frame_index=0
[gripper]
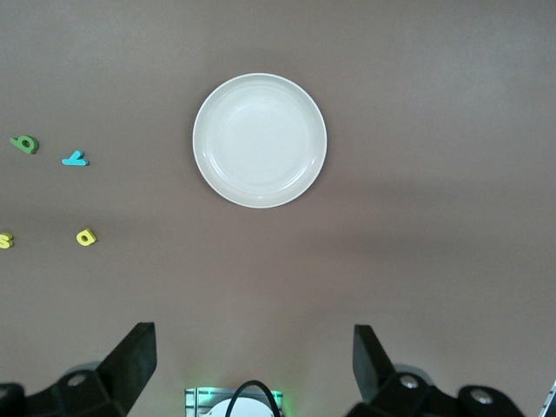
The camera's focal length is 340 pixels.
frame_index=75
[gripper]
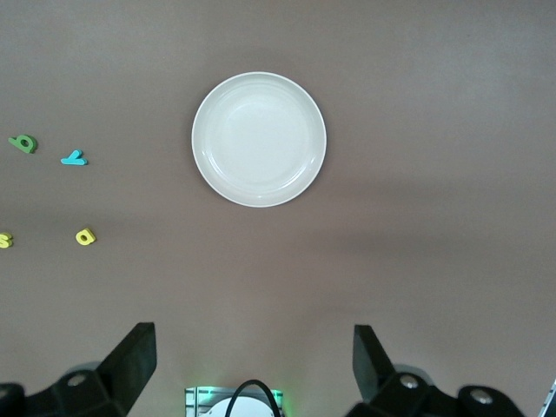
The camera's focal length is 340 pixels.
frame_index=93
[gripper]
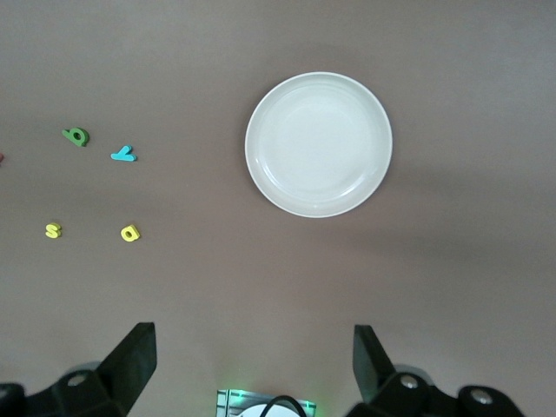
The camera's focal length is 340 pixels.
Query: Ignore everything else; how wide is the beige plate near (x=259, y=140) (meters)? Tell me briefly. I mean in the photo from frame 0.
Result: I'd say 0.200 metres.
